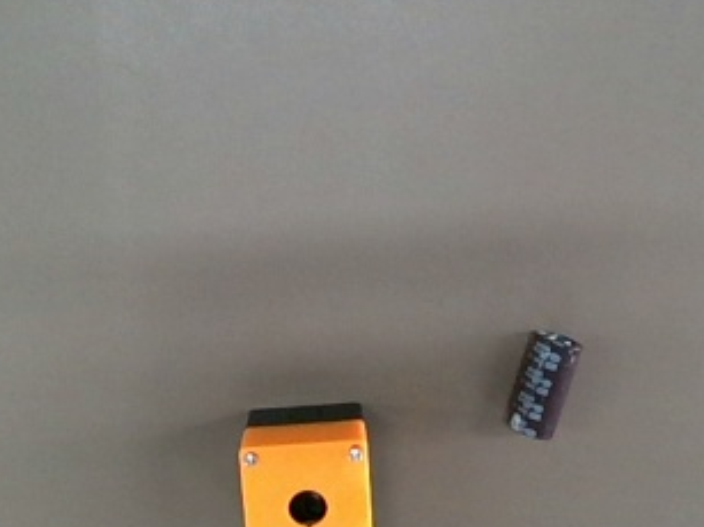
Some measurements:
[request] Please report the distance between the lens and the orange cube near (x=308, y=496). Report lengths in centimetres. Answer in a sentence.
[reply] In this image, the depth of the orange cube near (x=308, y=496) is roughly 52.7 cm.
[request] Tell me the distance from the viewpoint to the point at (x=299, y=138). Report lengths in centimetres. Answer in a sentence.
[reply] From the viewpoint of this photo, the point at (x=299, y=138) is 52.3 cm away.
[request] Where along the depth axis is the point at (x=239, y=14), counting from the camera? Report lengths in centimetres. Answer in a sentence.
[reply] The point at (x=239, y=14) is at a depth of 50.8 cm.
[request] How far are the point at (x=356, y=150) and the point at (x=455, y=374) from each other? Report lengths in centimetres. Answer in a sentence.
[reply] The real-world distance between the point at (x=356, y=150) and the point at (x=455, y=374) is approximately 15.3 cm.
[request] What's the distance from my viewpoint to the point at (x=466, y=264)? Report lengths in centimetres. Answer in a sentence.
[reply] The point at (x=466, y=264) appears at a camera distance of 54.1 cm.
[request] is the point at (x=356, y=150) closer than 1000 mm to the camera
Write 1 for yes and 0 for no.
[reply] 1
